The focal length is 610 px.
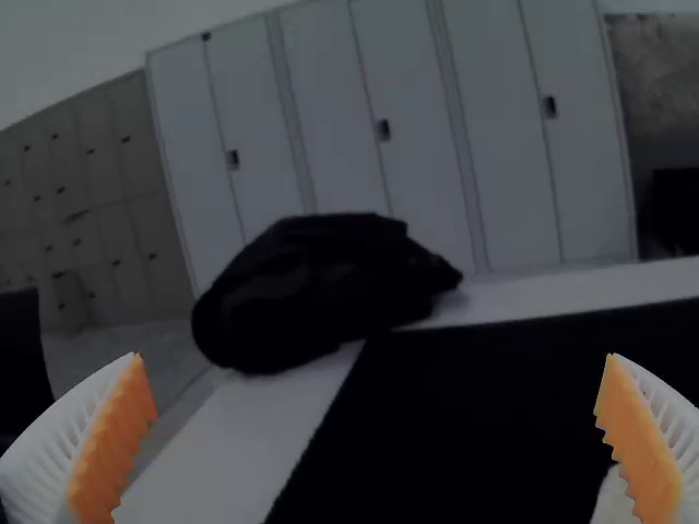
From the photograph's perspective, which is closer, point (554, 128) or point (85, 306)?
point (554, 128)

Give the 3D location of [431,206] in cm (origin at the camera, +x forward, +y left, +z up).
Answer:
(340.9, -28.8, 37.5)

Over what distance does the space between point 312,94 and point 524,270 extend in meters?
1.590

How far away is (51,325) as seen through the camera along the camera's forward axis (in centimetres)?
401.3

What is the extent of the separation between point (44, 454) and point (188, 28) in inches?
147.01

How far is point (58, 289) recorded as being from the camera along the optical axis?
12.770 ft

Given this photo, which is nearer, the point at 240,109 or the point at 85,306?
the point at 240,109

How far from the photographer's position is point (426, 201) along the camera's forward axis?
3406 mm

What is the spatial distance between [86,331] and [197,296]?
3.550 ft

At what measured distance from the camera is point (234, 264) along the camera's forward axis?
1.029 m

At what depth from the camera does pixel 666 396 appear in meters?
0.103

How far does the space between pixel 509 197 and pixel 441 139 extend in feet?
1.647

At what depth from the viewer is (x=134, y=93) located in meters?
3.421

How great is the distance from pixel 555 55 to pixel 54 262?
3.694 meters

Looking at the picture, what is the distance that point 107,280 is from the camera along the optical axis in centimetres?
385.7

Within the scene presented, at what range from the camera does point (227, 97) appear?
336.9cm

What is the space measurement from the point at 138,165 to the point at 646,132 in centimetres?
328.0

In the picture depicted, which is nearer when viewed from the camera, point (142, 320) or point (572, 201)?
point (572, 201)

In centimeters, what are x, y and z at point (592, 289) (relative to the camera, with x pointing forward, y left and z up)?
(98.2, -36.3, -2.9)

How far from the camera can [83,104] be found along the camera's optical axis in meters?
3.485

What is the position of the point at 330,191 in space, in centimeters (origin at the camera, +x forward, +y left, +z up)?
(346.2, 29.4, 47.0)
